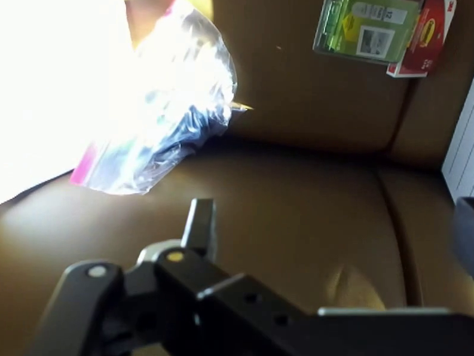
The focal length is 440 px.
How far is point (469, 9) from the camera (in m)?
0.57
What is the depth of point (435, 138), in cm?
67.9
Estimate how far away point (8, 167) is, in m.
0.51
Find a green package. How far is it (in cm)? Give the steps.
Position in the image: (371, 23)
Endpoints: (320, 11), (414, 29)
Size in pixels = √((414 - 320)² + (29 - 11)²) = 96 px
True size ≈ 12.4 cm
Depth = focal length · true size / size in pixels = 440 · 12.4 / 96 = 56.8 cm
